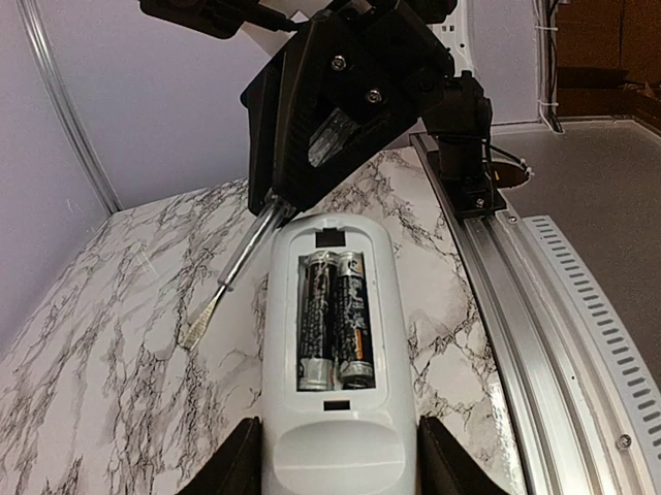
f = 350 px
The distance from the camera to the spot at pixel (133, 405) is 11.1 in.
Along the camera's viewing axis, the spot at pixel (320, 243) is 4.7 in out.
In this photo, of the spot at pixel (156, 370) and the spot at pixel (556, 343), the one closer to the camera is the spot at pixel (556, 343).
The spot at pixel (606, 175) has a depth from the camera of 16.1 in.
